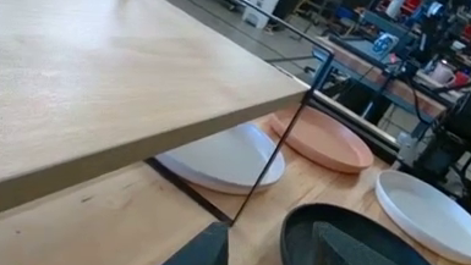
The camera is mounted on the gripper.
- You're trying to reach the shelf board at column 29, row 71. Move left or right?
- left
- How far off is the shelf board at column 29, row 71 from whoever took this picture?
- about 14.7 centimetres
- Quick one: in the hand's frame, is the shelf board at column 29, row 71 up or down from the tool line, and how far?
- up by 4.1 centimetres
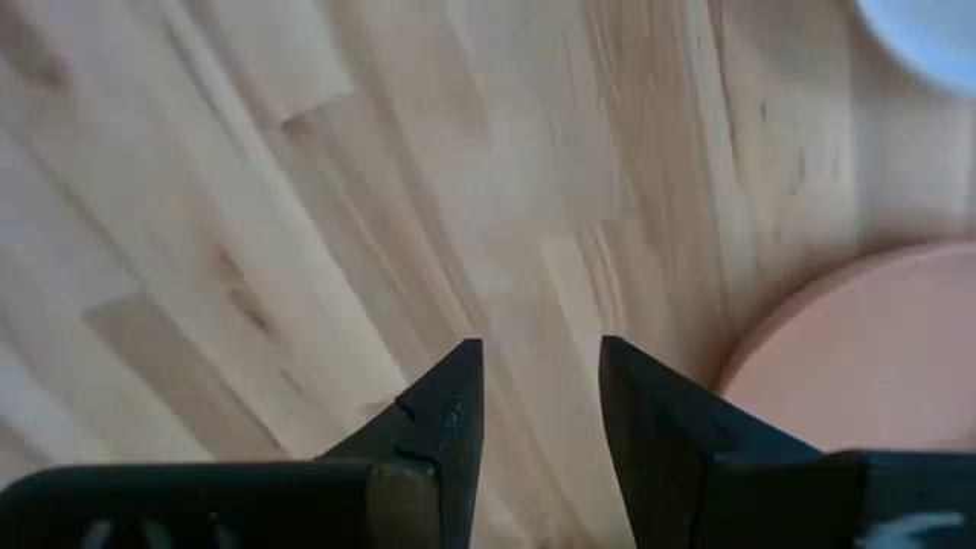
- You're trying to reach the terracotta plate at column 870, row 359. Move left or right?
- right
- How far off is the terracotta plate at column 870, row 359 from whoever took this picture?
- about 25.0 centimetres
- Quick one: in the hand's frame, is the terracotta plate at column 870, row 359 up or down from the tool line, and how far?
- down by 7.2 centimetres
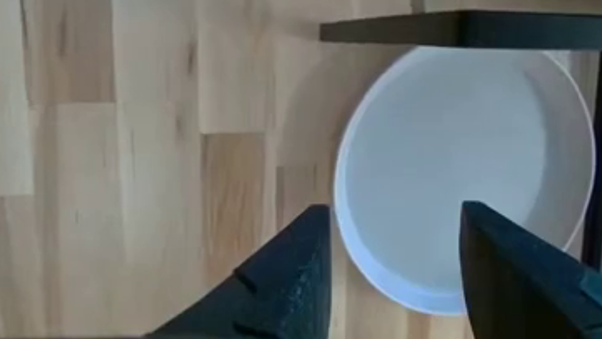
- You're trying to reach the white plate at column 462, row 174. Move left or right?
- right
- How far off is the white plate from whoever took this picture?
- about 36.8 centimetres
